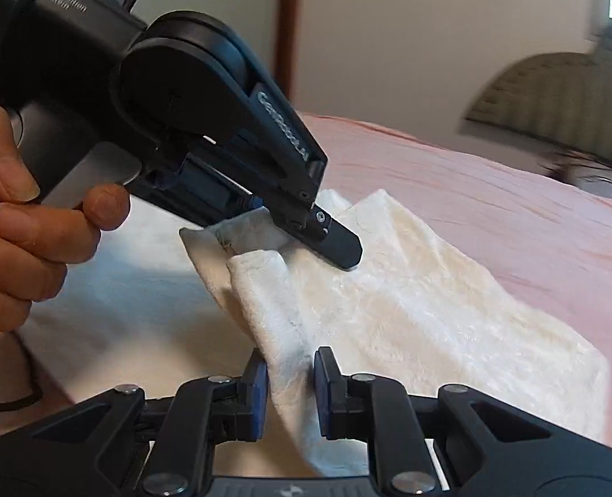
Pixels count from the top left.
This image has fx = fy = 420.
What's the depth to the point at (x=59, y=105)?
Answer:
5.0in.
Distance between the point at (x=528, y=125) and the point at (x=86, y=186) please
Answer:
54.7in.
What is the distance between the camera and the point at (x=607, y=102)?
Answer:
40.4in.
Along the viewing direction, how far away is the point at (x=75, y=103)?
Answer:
5.0in.
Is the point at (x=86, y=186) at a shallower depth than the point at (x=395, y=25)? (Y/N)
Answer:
Y.
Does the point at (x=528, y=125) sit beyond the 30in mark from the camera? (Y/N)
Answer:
Y.
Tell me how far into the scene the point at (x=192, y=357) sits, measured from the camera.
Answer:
8.9in.
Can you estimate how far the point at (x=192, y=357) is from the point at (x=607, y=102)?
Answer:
54.6in.
